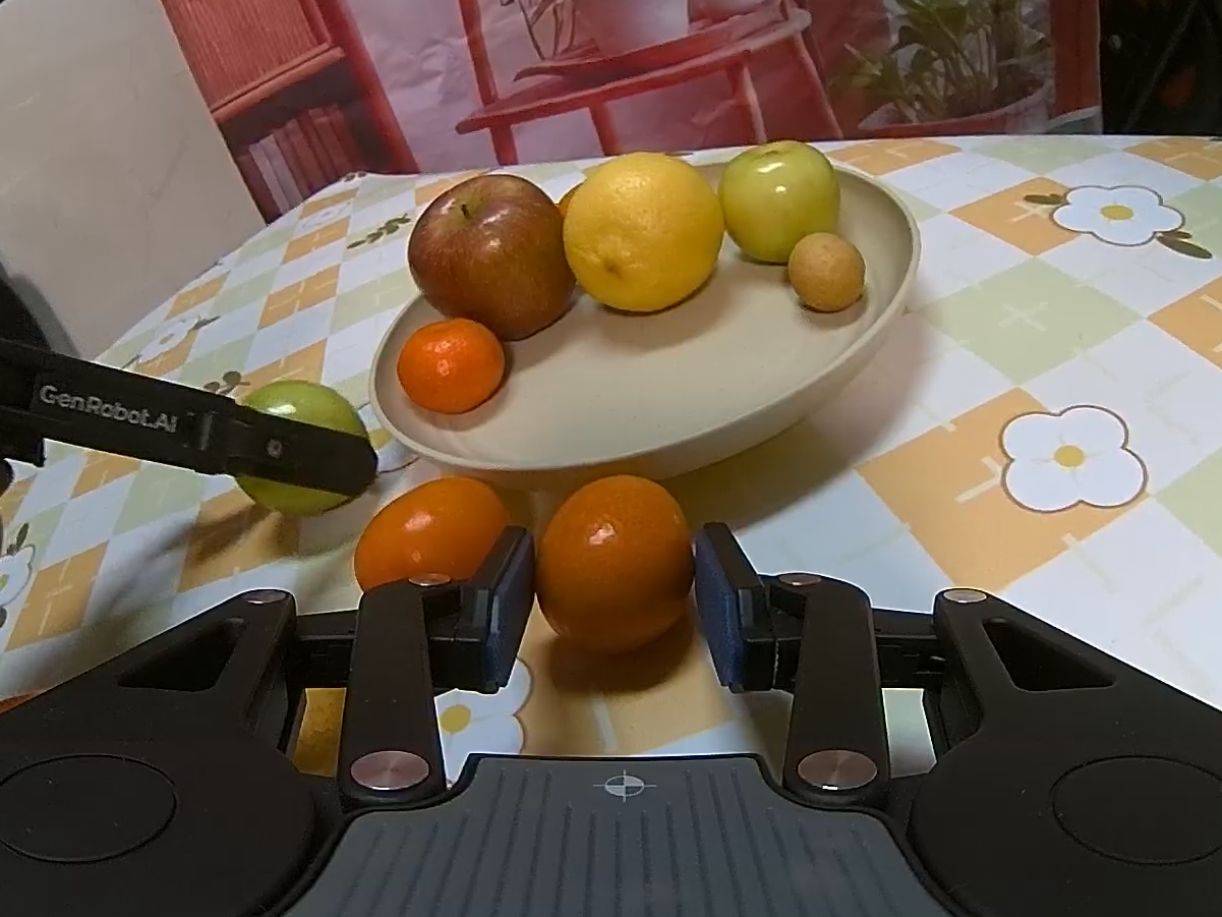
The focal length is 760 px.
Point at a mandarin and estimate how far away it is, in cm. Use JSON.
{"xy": [616, 560], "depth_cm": 13.8}
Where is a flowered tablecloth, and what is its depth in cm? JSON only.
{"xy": [1160, 371], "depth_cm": 17.8}
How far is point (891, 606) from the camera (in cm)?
15.5
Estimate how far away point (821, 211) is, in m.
0.263
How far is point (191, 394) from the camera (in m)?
0.163
